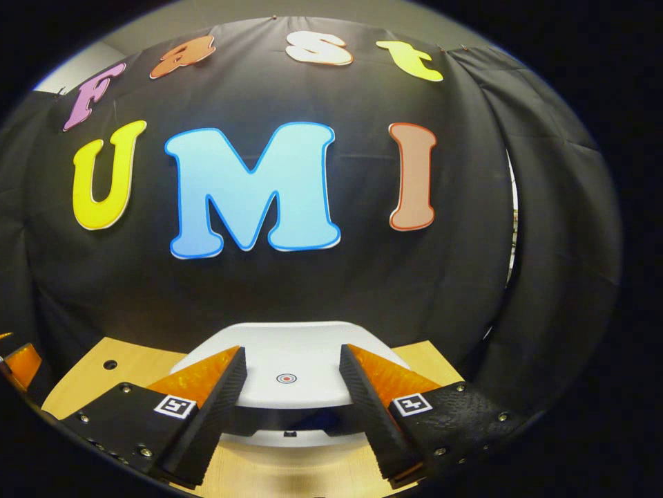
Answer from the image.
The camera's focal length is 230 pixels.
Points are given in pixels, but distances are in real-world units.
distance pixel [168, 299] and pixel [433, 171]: 721 mm
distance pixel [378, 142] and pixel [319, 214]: 229 mm
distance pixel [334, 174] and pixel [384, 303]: 360 mm
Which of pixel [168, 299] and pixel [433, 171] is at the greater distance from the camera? pixel [433, 171]
